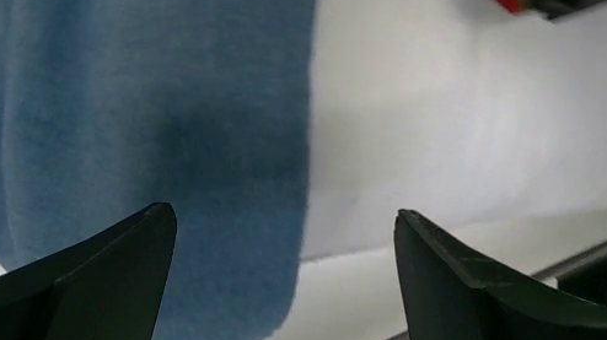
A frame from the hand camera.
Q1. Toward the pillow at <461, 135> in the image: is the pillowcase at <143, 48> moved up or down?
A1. Down.

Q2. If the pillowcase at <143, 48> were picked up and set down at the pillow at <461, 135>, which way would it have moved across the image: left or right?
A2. Right.

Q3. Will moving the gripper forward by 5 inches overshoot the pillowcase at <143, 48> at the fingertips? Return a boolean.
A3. True

